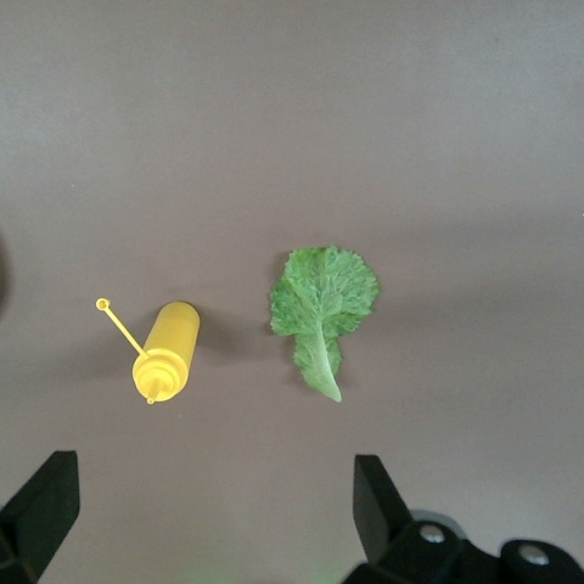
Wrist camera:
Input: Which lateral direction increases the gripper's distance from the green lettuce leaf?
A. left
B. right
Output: A
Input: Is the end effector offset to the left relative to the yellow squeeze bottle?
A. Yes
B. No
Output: B
